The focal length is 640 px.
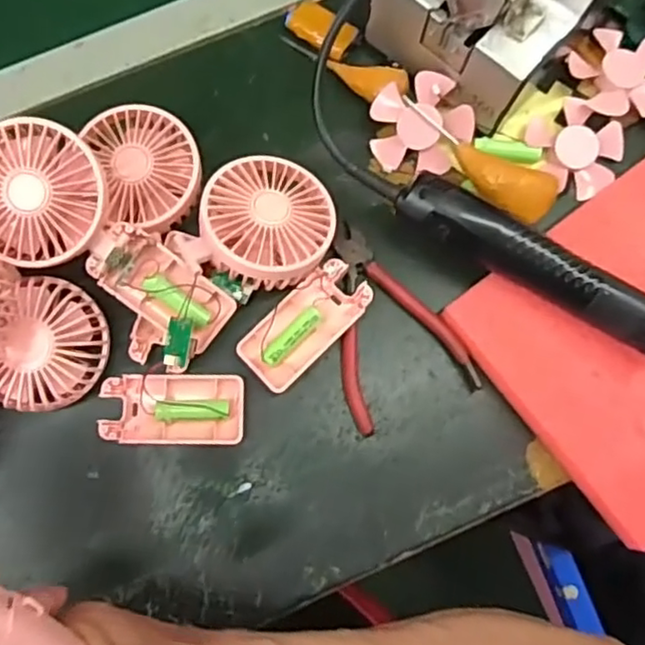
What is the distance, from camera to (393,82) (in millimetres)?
468

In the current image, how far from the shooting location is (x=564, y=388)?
0.454 m

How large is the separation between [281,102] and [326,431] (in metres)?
0.247

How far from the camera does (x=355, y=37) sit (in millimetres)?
479

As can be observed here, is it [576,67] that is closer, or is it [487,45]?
[487,45]

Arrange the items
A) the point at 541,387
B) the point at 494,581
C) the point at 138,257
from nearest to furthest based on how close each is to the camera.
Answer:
the point at 138,257, the point at 541,387, the point at 494,581

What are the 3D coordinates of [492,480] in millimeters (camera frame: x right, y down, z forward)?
(113, 105, 442)

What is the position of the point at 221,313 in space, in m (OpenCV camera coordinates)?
(-0.067, -0.006, 0.423)

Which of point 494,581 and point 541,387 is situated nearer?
point 541,387

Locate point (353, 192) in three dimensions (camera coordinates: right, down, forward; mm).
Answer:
(22, -95, 472)

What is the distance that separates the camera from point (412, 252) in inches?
18.76

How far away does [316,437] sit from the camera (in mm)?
440

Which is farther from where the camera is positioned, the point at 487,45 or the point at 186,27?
the point at 186,27

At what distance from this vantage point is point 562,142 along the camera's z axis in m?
0.475

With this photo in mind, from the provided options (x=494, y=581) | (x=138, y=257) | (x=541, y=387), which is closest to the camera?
(x=138, y=257)

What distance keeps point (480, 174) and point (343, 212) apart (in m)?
0.098

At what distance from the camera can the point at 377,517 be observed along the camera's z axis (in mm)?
428

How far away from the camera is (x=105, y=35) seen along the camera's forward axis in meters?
0.486

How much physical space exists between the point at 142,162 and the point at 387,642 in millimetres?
333

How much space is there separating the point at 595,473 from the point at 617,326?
0.098 meters

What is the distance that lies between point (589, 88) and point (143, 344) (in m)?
0.377

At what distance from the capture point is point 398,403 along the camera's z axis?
0.451 m

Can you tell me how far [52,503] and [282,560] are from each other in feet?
0.522
